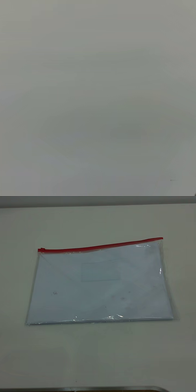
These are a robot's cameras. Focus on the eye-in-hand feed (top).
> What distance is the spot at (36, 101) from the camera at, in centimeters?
Roughly 51.4cm
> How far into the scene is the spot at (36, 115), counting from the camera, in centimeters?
Roughly 50.6cm
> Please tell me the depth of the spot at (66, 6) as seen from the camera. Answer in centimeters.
Roughly 57.6cm
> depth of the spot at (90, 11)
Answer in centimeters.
Roughly 57.0cm
